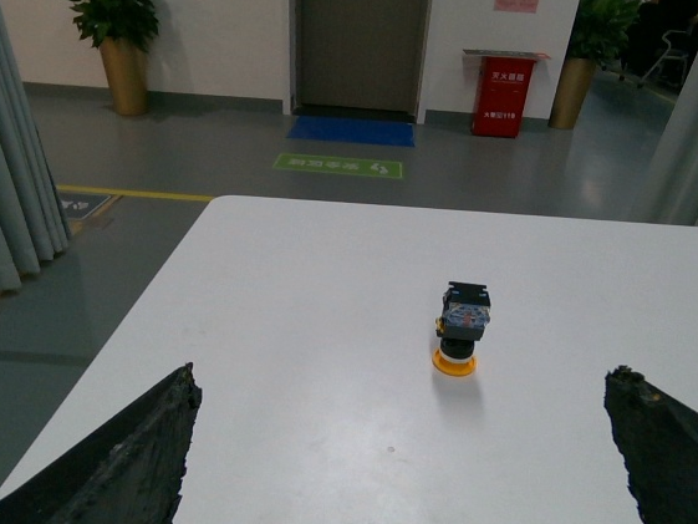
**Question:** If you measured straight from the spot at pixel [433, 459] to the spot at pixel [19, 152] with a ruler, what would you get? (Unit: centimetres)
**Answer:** 154.4 cm

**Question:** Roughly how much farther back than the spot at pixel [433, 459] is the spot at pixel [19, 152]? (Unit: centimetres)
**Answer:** Around 109.4 cm deeper.

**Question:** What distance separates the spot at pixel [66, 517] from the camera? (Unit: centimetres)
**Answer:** Roughly 6.0 cm from the viewpoint.

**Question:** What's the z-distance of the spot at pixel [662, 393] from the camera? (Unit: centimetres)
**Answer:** Maybe 8.8 cm.

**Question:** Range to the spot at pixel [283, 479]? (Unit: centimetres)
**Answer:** 30.9 cm from the camera.

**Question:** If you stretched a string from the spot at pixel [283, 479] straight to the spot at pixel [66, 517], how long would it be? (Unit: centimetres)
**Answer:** Roughly 27.0 cm.

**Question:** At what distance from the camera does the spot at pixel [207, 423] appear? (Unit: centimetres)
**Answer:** It's 34.9 cm away.

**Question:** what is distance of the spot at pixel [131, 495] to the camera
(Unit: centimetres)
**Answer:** Depth: 7.3 cm.

